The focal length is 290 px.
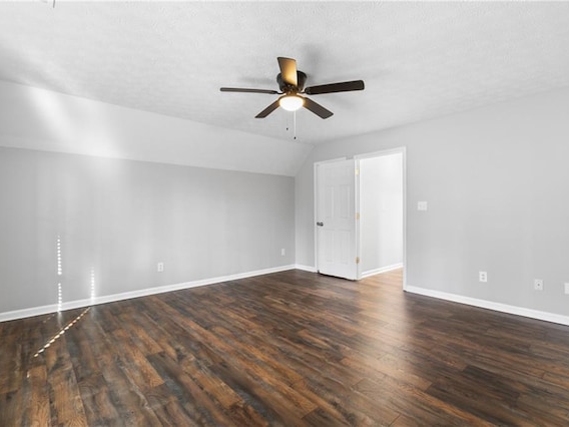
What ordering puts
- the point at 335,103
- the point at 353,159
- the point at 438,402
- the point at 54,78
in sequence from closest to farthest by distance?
1. the point at 438,402
2. the point at 54,78
3. the point at 335,103
4. the point at 353,159

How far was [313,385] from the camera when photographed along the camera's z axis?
6.57 ft

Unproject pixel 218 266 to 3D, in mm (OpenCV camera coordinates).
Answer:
(-1163, 924, 4966)

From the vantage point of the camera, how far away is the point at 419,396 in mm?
1906

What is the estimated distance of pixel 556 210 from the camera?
3251 millimetres

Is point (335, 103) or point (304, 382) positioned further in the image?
point (335, 103)

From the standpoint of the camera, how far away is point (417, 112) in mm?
3836

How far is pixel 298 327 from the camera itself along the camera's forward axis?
3.01 m

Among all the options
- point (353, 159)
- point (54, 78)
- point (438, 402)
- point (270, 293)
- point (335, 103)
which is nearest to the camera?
point (438, 402)

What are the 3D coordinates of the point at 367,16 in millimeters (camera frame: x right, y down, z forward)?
(544, -1308, 1930)

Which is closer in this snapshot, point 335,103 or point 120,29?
point 120,29

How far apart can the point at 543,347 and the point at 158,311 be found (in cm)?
391

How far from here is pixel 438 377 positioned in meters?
2.13

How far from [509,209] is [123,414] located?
14.0ft

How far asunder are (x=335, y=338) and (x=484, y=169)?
111 inches

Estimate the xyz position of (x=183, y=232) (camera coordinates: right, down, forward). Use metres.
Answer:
(-1.64, 0.30, 4.56)

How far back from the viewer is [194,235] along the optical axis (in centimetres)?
468

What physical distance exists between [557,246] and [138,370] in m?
4.29

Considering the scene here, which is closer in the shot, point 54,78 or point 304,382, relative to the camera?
point 304,382

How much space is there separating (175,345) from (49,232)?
7.51 ft

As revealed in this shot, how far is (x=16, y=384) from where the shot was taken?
193 cm

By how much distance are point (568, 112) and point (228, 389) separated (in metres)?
4.26

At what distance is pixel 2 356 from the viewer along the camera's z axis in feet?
7.55
